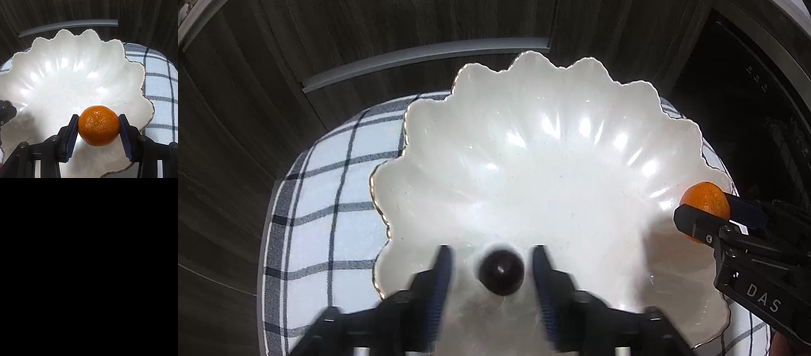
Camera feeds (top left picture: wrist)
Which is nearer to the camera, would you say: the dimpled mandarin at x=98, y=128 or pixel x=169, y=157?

pixel x=169, y=157

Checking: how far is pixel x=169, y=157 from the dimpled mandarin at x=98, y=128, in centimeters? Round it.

6 cm

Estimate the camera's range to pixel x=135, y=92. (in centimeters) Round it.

15 cm

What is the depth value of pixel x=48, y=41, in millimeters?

216 mm

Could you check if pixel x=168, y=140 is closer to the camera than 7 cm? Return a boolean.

false

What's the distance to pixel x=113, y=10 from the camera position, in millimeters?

363 mm

